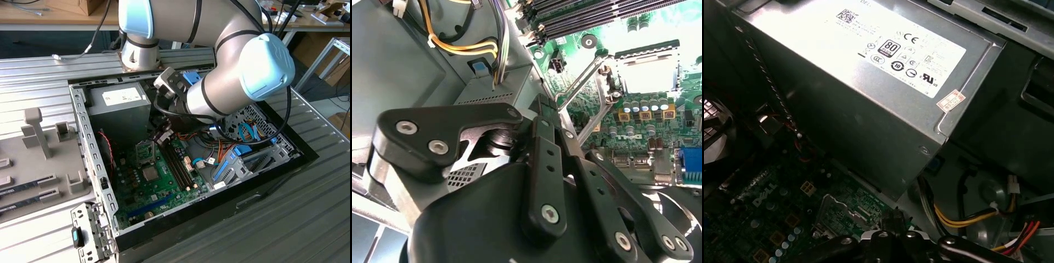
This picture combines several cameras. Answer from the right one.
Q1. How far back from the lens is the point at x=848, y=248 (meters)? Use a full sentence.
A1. The estimated depth of the point at x=848, y=248 from the camera is 0.095m.

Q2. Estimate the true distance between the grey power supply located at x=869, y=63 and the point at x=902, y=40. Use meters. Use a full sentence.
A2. As the crow flies, the grey power supply located at x=869, y=63 to the point at x=902, y=40 is 0.025m.

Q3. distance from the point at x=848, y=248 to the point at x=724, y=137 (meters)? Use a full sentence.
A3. The estimated distance from the point at x=724, y=137 to the point at x=848, y=248 is 0.135m.

